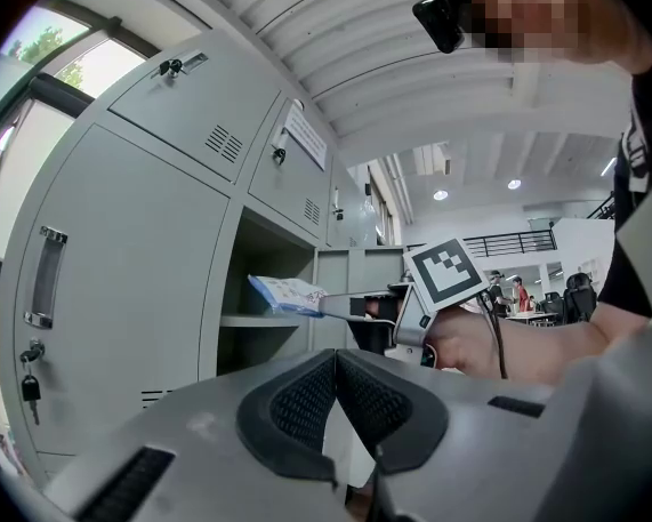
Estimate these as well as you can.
Checking the spot at pixel (275,251) against the spot at pixel (291,227), the one with less depth is the spot at pixel (291,227).
Relative to the camera, the spot at pixel (385,200) sits at a depth of 5340 millimeters.
Going straight from the spot at pixel (275,251) to the spot at pixel (447,321) covers 583 millimeters.
The spot at pixel (361,250) and the spot at pixel (385,200) sit about 5578 millimeters from each other.
The distance from the camera to the spot at pixel (447,321) is 144 millimeters.
The camera sees the spot at pixel (397,193) at a depth of 5165 millimeters.
The camera sees the spot at pixel (361,250) at a depth of 461 millimeters.
The spot at pixel (466,330) sits 137 millimeters from the camera.
